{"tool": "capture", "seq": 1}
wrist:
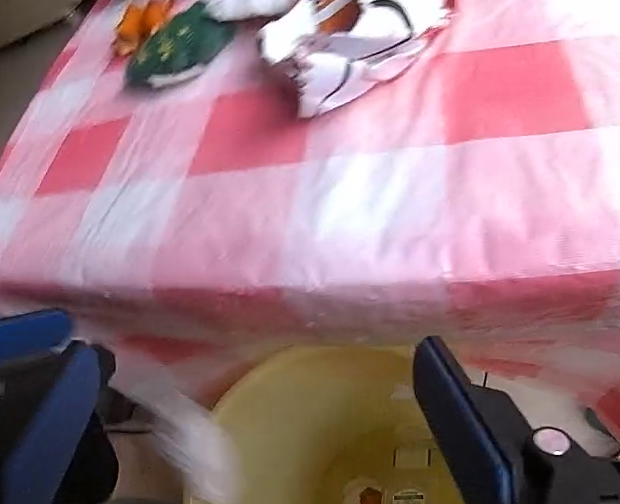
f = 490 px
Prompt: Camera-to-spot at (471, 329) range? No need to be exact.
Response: 151 mm

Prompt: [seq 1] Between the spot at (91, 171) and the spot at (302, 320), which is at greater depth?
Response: The spot at (91, 171)

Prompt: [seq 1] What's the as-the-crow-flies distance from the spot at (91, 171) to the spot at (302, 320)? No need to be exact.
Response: 159 mm

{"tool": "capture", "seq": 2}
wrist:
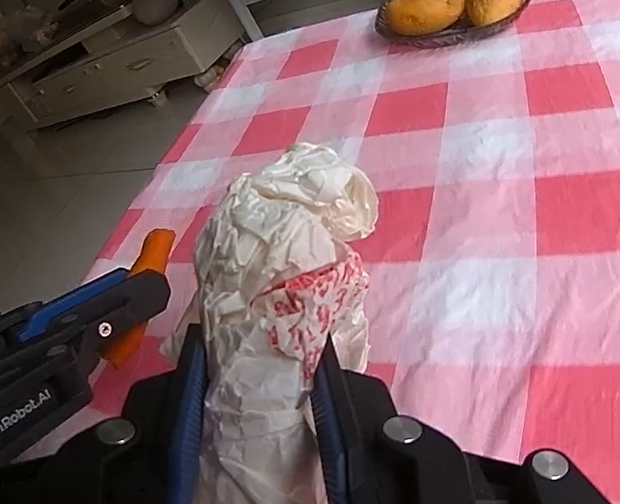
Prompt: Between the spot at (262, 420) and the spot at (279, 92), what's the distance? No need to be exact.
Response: 364 mm

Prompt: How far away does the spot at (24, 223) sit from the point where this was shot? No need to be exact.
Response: 1654 mm

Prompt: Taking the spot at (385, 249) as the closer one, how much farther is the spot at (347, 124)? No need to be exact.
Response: 94 mm

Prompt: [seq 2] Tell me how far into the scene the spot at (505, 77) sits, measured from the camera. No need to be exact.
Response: 301 mm

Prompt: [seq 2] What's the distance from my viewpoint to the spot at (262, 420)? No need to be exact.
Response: 101 mm

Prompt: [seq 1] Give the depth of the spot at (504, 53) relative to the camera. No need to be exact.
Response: 189 mm

